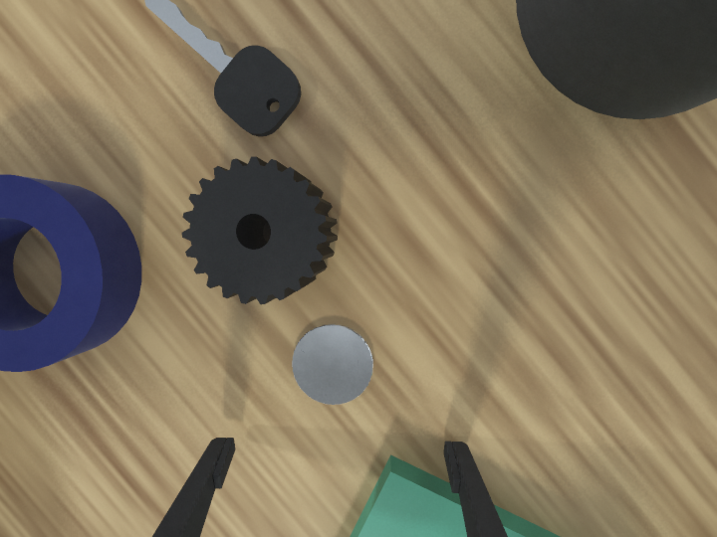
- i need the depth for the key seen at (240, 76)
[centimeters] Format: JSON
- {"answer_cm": 12.6}
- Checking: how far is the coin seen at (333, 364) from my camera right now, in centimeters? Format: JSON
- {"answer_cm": 13.3}
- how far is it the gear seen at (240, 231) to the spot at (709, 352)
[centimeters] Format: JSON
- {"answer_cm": 14.0}
